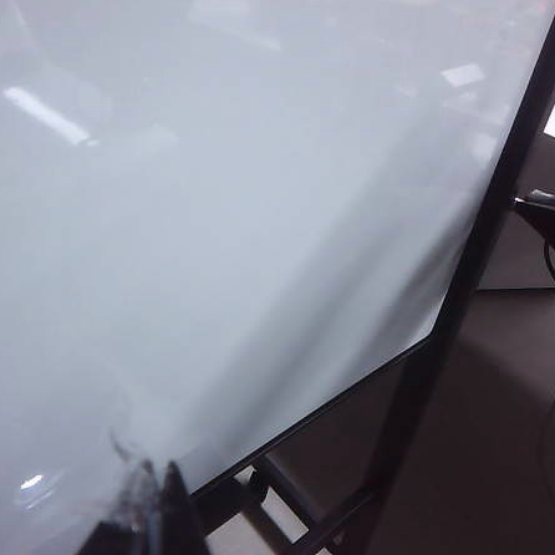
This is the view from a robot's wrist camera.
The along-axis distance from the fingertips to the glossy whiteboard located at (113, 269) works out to 21.6 centimeters.
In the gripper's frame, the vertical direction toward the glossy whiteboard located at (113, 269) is down.
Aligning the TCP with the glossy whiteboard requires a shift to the left.
